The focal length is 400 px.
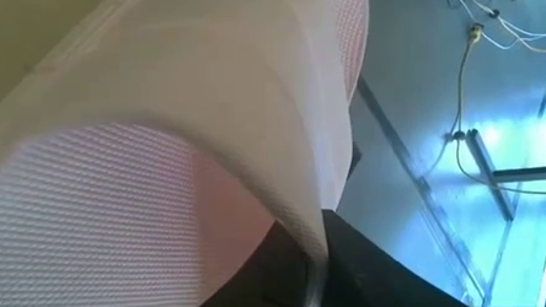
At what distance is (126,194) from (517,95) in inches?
125.33

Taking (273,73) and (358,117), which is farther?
(358,117)

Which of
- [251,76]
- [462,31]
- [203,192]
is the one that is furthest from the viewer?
[462,31]

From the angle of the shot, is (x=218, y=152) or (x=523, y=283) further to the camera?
(x=523, y=283)

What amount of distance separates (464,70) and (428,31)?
1.269 feet

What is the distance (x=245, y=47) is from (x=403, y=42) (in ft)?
6.82

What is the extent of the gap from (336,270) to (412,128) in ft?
6.67

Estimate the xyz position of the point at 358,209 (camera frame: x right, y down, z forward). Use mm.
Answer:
(368, 241, 1704)

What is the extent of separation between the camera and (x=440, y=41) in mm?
2227

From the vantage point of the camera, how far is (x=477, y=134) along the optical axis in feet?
7.69

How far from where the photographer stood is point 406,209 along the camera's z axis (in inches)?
75.42

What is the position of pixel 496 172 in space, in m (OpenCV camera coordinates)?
(1.388, 0.119, 2.445)

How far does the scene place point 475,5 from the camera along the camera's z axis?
2528 mm

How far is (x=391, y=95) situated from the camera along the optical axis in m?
1.90

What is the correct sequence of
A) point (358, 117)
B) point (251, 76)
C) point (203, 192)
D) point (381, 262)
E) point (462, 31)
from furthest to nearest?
point (462, 31), point (358, 117), point (203, 192), point (251, 76), point (381, 262)

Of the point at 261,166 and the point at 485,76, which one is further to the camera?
the point at 485,76

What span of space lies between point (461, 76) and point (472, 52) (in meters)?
0.24

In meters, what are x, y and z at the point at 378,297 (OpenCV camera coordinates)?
(0.016, 0.022, 0.060)

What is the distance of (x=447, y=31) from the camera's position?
2.27 m

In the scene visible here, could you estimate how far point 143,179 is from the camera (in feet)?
0.43

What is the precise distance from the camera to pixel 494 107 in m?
2.54

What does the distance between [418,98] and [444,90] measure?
0.26m

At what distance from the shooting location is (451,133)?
2.21 metres
